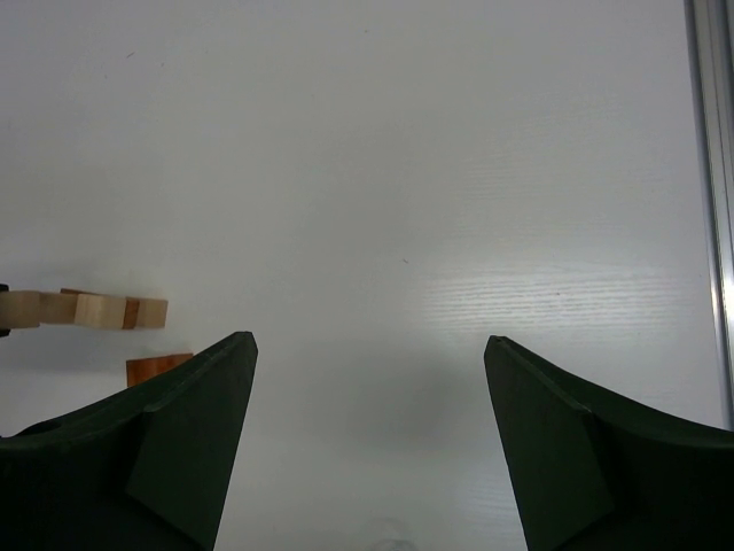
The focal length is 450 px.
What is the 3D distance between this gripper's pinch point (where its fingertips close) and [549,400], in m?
0.067

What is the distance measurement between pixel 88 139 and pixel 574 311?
56.8 cm

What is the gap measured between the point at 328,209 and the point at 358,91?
0.123m

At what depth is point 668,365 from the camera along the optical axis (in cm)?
36.1

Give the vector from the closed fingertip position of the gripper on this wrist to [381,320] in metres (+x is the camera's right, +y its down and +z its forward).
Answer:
(0.008, 0.016, 0.275)

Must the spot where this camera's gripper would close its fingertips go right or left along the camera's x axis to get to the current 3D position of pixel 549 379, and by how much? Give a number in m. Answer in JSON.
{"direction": "right", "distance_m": 0.042}

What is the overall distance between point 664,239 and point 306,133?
1.128 ft

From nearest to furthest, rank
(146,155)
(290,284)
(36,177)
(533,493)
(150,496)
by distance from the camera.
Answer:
(150,496)
(533,493)
(290,284)
(146,155)
(36,177)

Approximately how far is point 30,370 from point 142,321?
0.636ft

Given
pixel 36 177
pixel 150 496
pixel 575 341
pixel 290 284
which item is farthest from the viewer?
pixel 36 177

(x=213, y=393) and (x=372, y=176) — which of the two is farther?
(x=372, y=176)

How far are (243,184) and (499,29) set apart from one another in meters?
0.294

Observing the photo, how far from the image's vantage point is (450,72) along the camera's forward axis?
430 mm

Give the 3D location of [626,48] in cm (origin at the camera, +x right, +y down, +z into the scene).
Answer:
(22.1, -20.4, 39.2)

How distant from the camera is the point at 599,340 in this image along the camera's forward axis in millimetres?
376

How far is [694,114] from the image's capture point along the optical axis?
1.227ft

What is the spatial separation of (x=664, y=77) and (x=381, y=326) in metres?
0.328

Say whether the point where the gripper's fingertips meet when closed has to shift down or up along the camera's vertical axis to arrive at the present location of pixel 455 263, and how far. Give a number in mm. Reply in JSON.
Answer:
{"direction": "up", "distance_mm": 38}

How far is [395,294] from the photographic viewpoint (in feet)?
1.388

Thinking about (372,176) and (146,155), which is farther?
(146,155)

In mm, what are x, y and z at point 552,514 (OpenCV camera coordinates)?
(38, 50, 95)

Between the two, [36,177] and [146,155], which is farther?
[36,177]

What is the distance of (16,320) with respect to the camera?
35.0 centimetres

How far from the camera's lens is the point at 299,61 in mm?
472

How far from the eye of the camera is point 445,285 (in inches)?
16.23

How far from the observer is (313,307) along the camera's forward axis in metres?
0.442

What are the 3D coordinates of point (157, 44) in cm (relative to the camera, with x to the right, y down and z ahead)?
(-25.5, -27.7, 52.2)
